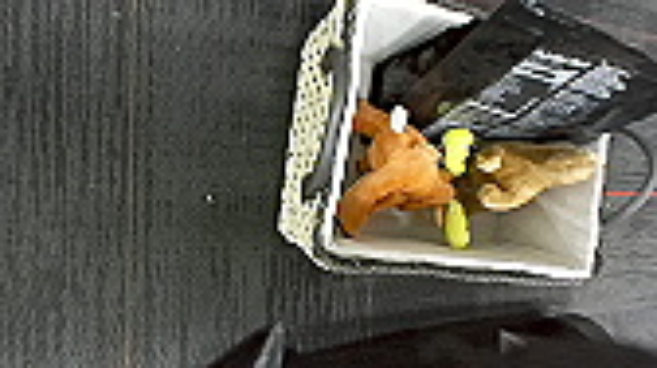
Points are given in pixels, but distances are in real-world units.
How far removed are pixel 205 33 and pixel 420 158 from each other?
1.024 feet

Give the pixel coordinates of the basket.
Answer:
[314, 146]

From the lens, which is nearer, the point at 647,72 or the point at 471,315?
the point at 647,72

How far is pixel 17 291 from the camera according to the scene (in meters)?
0.40

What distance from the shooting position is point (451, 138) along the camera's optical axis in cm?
46.1

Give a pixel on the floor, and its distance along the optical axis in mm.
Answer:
(127, 178), 427 mm

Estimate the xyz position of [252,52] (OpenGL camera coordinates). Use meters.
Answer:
(-0.095, 0.188, -0.466)

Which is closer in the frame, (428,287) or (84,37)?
(84,37)

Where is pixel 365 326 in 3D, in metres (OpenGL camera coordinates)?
(0.066, -0.210, -0.554)

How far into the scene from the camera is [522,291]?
659mm

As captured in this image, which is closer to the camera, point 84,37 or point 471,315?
point 84,37

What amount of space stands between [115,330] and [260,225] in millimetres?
219

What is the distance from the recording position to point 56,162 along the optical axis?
402 mm

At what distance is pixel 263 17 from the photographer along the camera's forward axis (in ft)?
1.54

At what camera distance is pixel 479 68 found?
341 millimetres

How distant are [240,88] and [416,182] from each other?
0.26m

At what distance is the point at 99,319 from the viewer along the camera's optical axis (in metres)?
0.43

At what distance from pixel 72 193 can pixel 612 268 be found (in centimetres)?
97.8

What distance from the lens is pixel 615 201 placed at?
734 mm
